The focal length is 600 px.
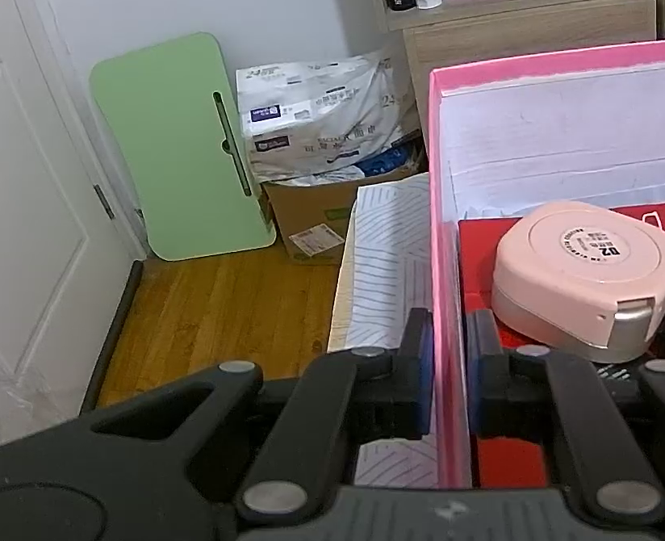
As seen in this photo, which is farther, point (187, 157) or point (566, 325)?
point (187, 157)

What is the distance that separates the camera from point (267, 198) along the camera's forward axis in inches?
60.34

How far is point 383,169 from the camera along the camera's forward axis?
4.359ft

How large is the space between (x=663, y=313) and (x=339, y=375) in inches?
6.87

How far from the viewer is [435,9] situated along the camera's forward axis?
38.78 inches

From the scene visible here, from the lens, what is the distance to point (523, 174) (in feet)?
0.990

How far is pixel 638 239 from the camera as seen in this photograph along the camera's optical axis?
23.5 cm

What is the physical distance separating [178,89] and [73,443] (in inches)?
57.12

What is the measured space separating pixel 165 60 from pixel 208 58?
0.115 m

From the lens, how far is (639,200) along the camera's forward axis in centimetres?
29.7

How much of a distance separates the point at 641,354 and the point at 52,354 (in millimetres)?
1323

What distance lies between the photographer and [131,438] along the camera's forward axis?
3.01 inches

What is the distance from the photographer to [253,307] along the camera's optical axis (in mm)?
1476

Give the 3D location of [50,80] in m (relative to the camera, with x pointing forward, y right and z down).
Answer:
(1.369, -0.741, -0.447)

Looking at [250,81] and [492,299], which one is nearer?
[492,299]

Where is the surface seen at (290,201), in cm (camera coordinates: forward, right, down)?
(139.9, -9.8, -15.8)

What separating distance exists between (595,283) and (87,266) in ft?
4.758

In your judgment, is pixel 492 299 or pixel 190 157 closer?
pixel 492 299

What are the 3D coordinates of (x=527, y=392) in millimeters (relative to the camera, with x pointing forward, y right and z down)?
(93, 31, 20)

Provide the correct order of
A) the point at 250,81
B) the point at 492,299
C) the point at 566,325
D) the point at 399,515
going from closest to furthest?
the point at 399,515, the point at 566,325, the point at 492,299, the point at 250,81

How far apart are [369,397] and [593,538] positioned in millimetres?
49

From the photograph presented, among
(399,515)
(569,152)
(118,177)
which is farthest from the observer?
(118,177)

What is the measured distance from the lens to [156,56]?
1.372m
